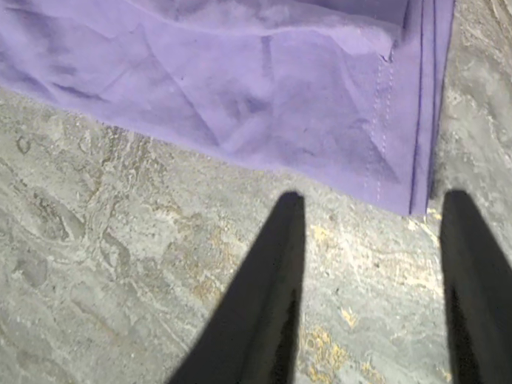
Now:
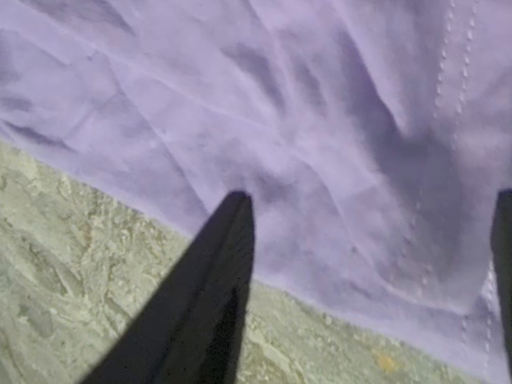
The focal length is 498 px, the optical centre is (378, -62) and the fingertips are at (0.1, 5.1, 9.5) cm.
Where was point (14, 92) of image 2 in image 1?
[63, 62]
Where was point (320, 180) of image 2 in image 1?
[289, 93]
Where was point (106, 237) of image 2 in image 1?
[115, 179]
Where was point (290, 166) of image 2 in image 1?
[270, 90]
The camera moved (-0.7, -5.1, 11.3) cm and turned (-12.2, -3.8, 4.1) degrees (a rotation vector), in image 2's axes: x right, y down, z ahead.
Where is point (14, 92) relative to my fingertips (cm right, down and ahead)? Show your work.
In image 1: (63, 62)
Lens distortion: small
With the camera's turn undone = (63, 62) rotated by (12.2, 3.8, -4.1) degrees = (122, -30)
Disparity in y = -30 - 92 = -122 px
Pixels from centre = -30 - (-62) = 32 px
Depth = (focal length * move down - pixels from centre * move ahead) / disparity = (498 * (-5.1) - 32 * 11.3) / (-122) = (-2539.8 - 361.6) / (-122) = -2901.4 / (-122) = 23.8 cm
Right of the camera ~ -17.4 cm
Down from the camera ~ 6.9 cm
From the fingertips = (right, down, depth) - fingertips = (-17.4, 6.9, 23.8) - (0.1, 5.1, 9.5) = (-17.5, 1.8, 14.3) cm
Is that point where the fingertips would close? no
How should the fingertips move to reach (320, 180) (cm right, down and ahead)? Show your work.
In image 1: (289, 93)
Lens distortion: small
With the camera's turn undone = (289, 93) rotated by (12.2, 3.8, -4.1) degrees = (333, -14)
Disparity in y = -14 - 180 = -194 px
Pixels from centre = -14 - (-62) = 48 px
Depth = (focal length * move down - pixels from centre * move ahead) / disparity = (498 * (-5.1) - 48 * 11.3) / (-194) = (-2539.8 - 542.4) / (-194) = -3082.2 / (-194) = 15.9 cm
Right of the camera ~ -1.9 cm
Down from the camera ~ 7.2 cm
From the fingertips = (right, down, depth) - fingertips = (-1.9, 7.2, 15.9) - (0.1, 5.1, 9.5) = (-2.0, 2.1, 6.4) cm
Is that point where the fingertips would close? no
